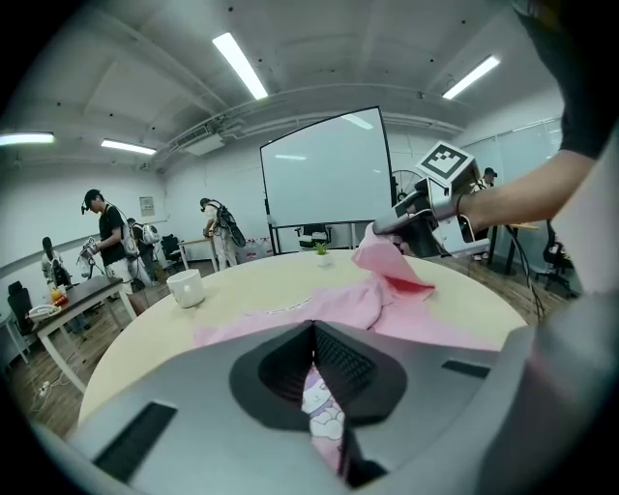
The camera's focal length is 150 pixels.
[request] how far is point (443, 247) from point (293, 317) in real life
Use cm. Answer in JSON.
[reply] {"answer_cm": 26.8}
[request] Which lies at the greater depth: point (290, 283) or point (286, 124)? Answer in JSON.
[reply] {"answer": "point (286, 124)"}
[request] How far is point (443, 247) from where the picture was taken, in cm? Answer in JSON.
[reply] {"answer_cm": 15.0}
